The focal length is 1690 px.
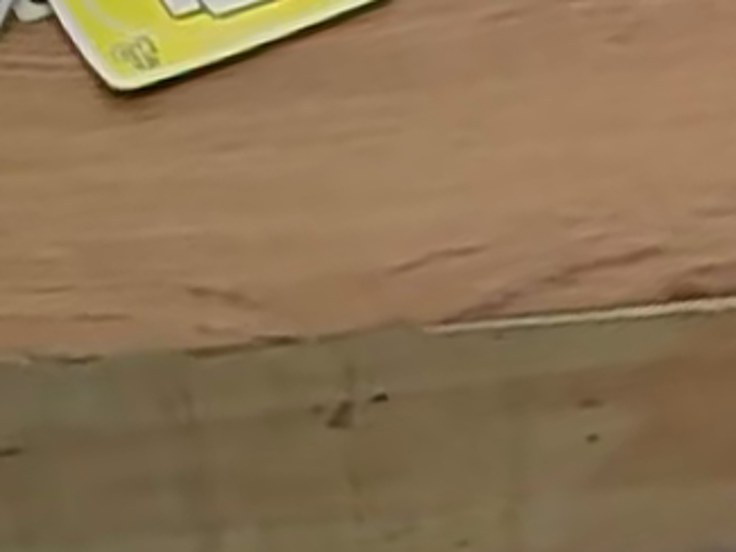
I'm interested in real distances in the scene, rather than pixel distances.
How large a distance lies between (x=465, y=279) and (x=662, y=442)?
0.102 metres

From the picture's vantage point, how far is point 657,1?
0.472 meters

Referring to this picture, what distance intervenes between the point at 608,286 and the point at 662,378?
0.192ft

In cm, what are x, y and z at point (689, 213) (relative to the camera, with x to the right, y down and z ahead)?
(7.8, -1.5, 41.3)

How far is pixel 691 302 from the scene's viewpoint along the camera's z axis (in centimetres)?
40.3

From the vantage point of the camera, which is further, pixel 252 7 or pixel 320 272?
pixel 252 7

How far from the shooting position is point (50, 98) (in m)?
0.449

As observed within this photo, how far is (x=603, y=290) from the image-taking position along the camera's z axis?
402mm

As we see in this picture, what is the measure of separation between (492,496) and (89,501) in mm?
114

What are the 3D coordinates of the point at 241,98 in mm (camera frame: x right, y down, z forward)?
(-33, -47, 445)

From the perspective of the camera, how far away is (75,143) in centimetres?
43.7

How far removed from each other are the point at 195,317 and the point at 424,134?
0.282 ft

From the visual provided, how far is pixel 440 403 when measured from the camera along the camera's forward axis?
1.458ft

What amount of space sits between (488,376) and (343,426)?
0.041 m

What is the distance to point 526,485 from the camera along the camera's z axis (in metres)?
0.476

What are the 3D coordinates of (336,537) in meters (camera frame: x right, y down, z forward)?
(-0.009, 0.075, 0.483)

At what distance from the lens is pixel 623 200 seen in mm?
418

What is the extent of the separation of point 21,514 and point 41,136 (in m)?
0.104

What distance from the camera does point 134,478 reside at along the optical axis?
17.86 inches

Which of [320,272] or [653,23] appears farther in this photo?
[653,23]
